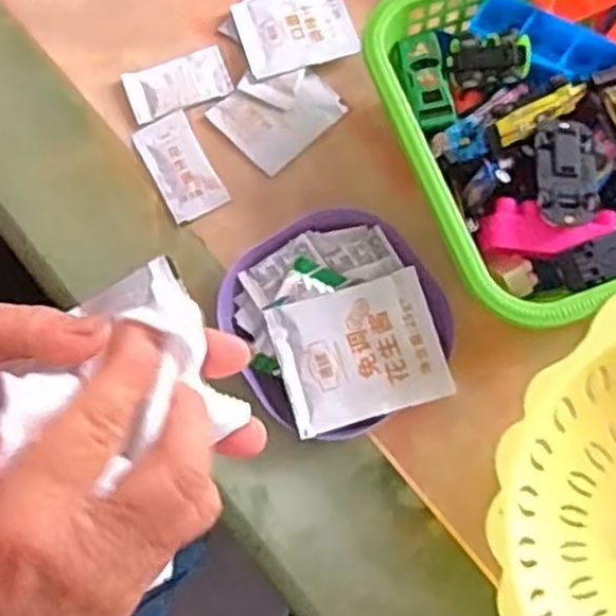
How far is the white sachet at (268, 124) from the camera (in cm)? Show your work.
Endpoints: (236, 148), (318, 76)
Actual size ≈ 7.5 cm
Apparent size = sqrt((318 - 236)^2 + (148 - 76)^2) = 109 px
Focal length ≈ 810 px
Depth = focal length * actual size / apparent size = 810 * 7.5 / 109 = 55.7 cm
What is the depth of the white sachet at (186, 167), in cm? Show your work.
Endpoints: (155, 121), (206, 214)
Actual size ≈ 7.2 cm
Apparent size = sqrt((206 - 155)^2 + (214 - 121)^2) = 106 px
Depth = focal length * actual size / apparent size = 810 * 7.2 / 106 = 55.0 cm
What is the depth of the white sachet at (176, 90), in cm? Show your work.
Endpoints: (128, 102), (227, 67)
Actual size ≈ 7.3 cm
Apparent size = sqrt((227 - 128)^2 + (102 - 67)^2) = 105 px
Depth = focal length * actual size / apparent size = 810 * 7.3 / 105 = 56.3 cm
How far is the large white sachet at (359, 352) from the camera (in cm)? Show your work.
Endpoints: (281, 377), (435, 328)
Actual size ≈ 9.7 cm
Apparent size = sqrt((435 - 281)^2 + (377 - 328)^2) = 162 px
Depth = focal length * actual size / apparent size = 810 * 9.7 / 162 = 48.5 cm
